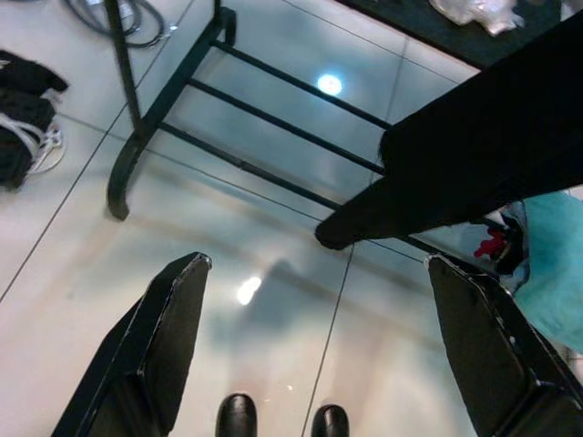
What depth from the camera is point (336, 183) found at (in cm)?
82.4

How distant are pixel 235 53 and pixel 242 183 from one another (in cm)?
25.2

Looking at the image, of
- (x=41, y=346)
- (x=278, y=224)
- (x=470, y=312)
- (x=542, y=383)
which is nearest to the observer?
(x=542, y=383)

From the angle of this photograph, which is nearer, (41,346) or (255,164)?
(41,346)

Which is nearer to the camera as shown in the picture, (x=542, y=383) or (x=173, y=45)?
(x=542, y=383)

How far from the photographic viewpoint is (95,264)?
650 mm

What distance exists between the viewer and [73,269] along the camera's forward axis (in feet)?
2.10

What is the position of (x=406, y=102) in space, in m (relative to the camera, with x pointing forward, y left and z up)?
(0.938, -0.282, 0.286)

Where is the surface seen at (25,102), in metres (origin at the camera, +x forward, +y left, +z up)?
(0.675, 0.491, 0.207)

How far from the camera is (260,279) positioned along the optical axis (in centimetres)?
71.7

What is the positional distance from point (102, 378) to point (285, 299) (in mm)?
665

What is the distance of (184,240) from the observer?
703 millimetres

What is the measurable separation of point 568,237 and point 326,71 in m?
0.62

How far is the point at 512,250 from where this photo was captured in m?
0.72

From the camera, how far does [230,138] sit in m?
0.79

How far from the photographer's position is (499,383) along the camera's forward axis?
75mm

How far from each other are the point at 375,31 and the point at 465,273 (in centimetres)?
105.1

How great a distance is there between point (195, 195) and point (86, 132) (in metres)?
0.24

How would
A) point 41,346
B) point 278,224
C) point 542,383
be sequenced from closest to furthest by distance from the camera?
point 542,383, point 41,346, point 278,224

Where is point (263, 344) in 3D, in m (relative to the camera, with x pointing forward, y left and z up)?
(0.678, 0.057, -0.235)

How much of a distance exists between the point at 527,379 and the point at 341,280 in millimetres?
701

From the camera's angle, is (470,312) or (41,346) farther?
(41,346)

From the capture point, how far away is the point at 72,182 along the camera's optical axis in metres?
0.68
